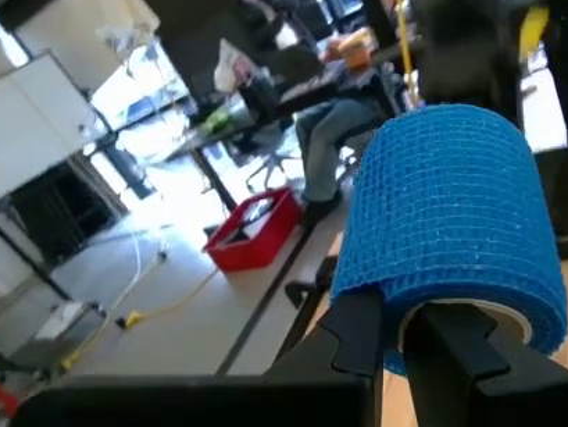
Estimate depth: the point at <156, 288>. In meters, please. About 3.24 meters.
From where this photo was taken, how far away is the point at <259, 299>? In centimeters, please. About 240 centimeters.
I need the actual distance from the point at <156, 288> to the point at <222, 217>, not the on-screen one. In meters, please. About 0.72 meters.
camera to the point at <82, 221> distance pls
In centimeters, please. About 444 centimeters.
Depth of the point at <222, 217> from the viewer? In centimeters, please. About 356 centimeters.
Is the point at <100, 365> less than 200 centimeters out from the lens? No.
